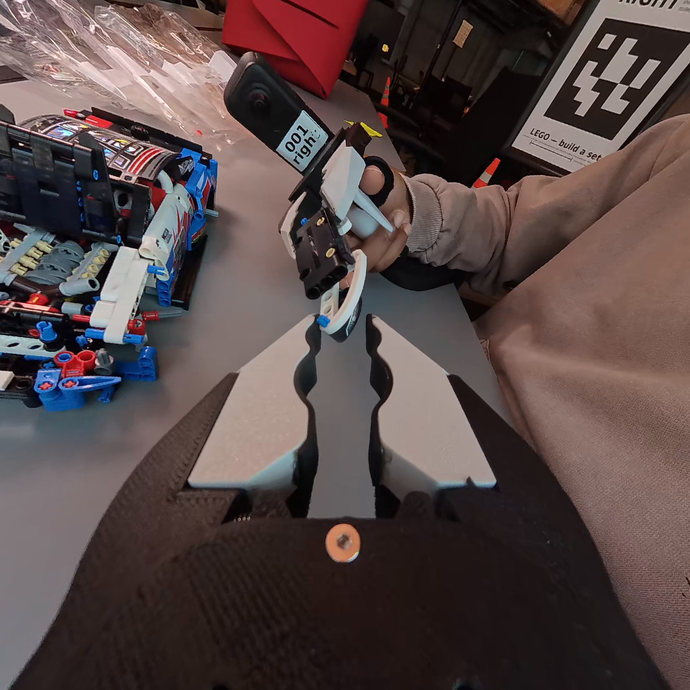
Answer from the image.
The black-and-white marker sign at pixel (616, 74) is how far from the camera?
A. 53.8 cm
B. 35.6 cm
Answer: A. 53.8 cm
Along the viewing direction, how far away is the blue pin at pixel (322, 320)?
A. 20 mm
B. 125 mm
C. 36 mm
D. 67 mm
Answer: B. 125 mm
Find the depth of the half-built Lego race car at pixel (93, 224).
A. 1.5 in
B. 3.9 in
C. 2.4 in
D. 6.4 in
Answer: D. 6.4 in
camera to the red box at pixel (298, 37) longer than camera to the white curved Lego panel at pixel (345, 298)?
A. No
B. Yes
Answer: B. Yes
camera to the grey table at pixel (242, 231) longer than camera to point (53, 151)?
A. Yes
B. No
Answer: A. Yes
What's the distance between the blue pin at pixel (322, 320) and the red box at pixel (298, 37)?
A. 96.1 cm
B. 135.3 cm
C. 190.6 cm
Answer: A. 96.1 cm
